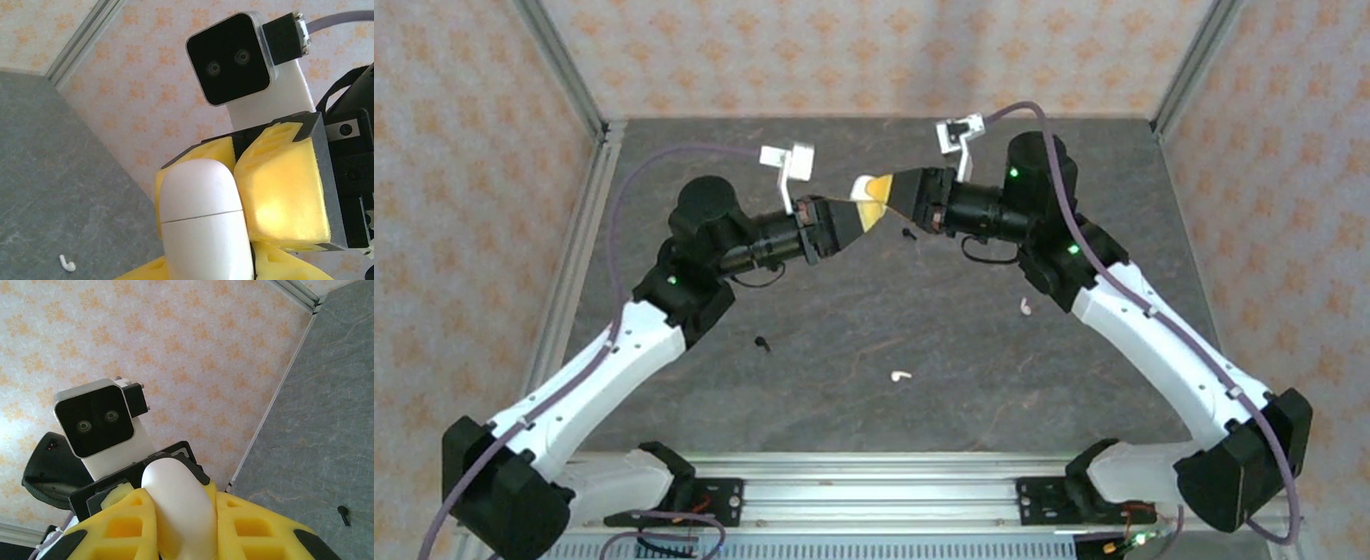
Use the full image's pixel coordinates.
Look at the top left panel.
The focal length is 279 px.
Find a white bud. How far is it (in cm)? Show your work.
Location: (69, 266)
Opposite edges: (58, 258), (74, 270)
Size in the image = sqrt((74 - 58)^2 + (270 - 258)^2) = 20 px
Physical size ≈ 3.2 cm
Distance from the camera = focal length * physical size / size in the image = 279 * 3.2 / 20 = 44.6 cm
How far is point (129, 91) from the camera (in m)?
0.757
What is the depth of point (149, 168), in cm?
78.9
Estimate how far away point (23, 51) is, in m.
0.658
